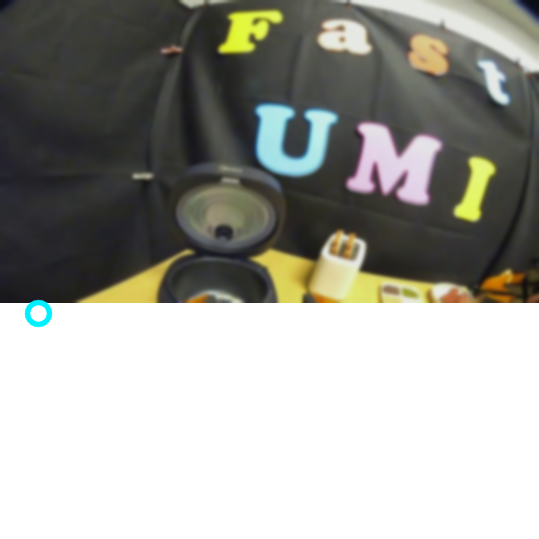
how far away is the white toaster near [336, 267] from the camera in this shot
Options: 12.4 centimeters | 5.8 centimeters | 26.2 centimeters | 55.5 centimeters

55.5 centimeters

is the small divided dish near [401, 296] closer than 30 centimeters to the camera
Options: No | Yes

No

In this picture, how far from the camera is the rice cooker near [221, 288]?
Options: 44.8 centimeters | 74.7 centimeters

44.8 centimeters

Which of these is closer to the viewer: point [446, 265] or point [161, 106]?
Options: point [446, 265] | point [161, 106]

point [446, 265]

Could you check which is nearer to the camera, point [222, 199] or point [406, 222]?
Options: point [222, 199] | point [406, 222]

point [222, 199]

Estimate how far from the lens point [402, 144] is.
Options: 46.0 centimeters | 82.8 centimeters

82.8 centimeters

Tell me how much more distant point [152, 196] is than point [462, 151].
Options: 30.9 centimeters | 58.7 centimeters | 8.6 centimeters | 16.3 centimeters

30.9 centimeters

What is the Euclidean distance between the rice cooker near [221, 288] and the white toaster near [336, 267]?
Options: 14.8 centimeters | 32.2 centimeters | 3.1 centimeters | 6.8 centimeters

32.2 centimeters

